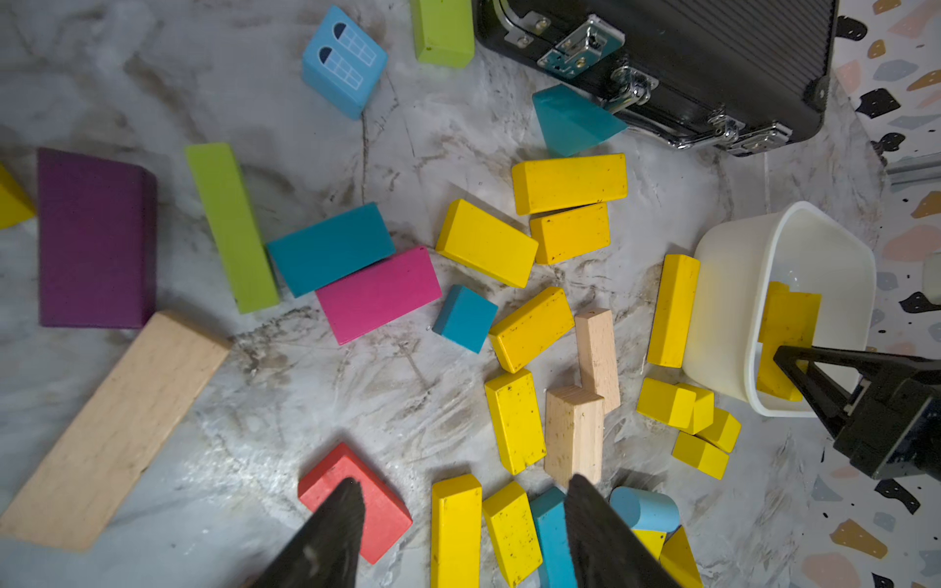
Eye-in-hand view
Operator: quick check: the purple block at [96, 194] left or right of the tool tip
Robot: left
Operator: Hey, is the pink block at [364, 301] within 20 centimetres of your fingertips right now? Write 1 for yes and 0 for no.
Robot: 1
Operator: Move the jaws to point at the lime-green bar at [213, 166]: how far each way, in centimeters?
Robot: 9.4 centimetres to the left and 7.6 centimetres up
Operator: How far left or right of the fingertips is the red block at [387, 525], in centimeters?
Robot: 4.3 centimetres to the left
Operator: Please estimate how far the purple block at [96, 194] lies ahead of the gripper tips along its pointing axis. Answer in centimeters.
Robot: 6.3 centimetres
Operator: Sideways distance, fingertips to the tan plank at [164, 393], in centimeters?
Robot: 12.3 centimetres to the left
Operator: How far does the arm still need to advance before the fingertips are even with the tan plank at [164, 393], in centimeters?
Robot: 4.3 centimetres
